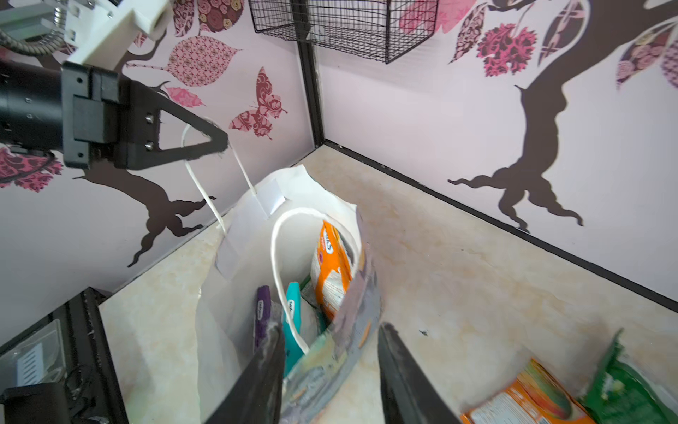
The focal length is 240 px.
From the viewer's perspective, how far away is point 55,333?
1.557 ft

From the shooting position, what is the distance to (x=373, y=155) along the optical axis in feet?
2.450

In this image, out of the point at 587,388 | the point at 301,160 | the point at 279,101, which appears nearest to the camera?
the point at 587,388

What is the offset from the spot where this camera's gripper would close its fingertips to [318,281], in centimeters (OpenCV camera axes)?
(-1.4, 5.6, 24.6)

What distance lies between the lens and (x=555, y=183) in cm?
45.6

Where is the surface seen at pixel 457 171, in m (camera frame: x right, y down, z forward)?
(0.315, -0.067, 0.581)

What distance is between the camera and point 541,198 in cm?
48.6

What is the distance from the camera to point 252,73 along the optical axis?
617 mm

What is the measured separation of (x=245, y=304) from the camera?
304mm

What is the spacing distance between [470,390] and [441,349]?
57 millimetres

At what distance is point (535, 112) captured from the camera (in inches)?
16.73

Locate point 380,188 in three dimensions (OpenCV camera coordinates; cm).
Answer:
(14.2, -3.2, 65.0)

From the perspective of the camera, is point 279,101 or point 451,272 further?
point 279,101

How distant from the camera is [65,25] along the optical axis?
201mm

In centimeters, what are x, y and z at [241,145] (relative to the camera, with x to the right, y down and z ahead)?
(-25.0, -14.8, 67.8)

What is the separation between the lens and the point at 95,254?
1.747 feet

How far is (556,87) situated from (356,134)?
0.462 meters

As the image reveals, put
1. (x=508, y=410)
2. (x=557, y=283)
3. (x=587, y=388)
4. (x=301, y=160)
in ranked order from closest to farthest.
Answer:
(x=508, y=410) < (x=587, y=388) < (x=557, y=283) < (x=301, y=160)

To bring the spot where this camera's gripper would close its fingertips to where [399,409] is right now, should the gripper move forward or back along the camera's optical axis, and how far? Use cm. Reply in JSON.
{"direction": "back", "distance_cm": 2.5}

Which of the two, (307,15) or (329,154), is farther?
(329,154)

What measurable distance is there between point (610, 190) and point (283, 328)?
575 mm

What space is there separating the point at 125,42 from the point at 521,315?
62.1 cm

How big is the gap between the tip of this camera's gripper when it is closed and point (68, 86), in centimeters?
21.5

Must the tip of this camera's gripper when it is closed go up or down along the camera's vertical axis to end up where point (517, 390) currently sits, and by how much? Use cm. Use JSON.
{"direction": "down", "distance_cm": 19.1}

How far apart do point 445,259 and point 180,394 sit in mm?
528

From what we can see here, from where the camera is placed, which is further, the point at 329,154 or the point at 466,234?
the point at 329,154

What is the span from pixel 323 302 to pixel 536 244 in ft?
1.587
